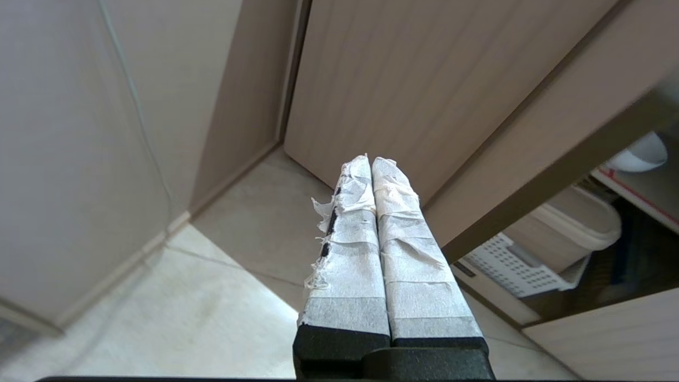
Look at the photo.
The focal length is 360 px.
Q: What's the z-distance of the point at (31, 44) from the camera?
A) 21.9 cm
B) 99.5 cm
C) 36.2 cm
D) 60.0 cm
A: C
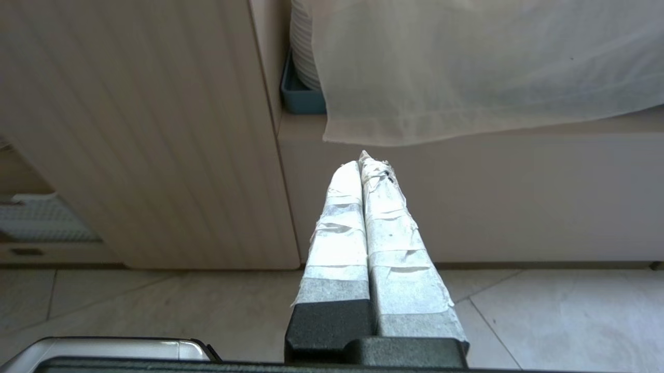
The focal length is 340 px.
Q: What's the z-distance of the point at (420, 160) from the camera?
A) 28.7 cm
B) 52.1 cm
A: B
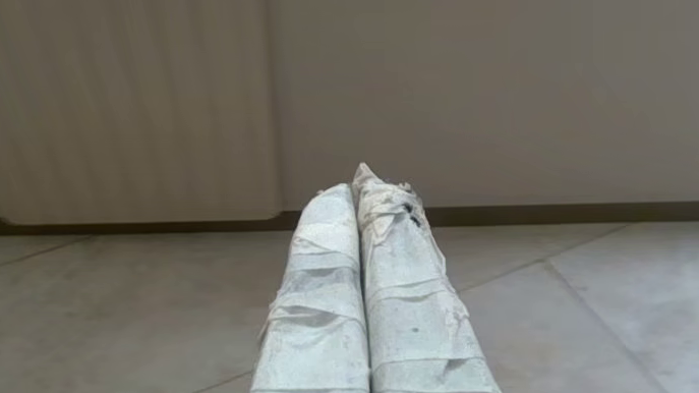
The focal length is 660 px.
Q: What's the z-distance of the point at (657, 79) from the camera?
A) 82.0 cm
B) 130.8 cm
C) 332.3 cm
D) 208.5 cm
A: A
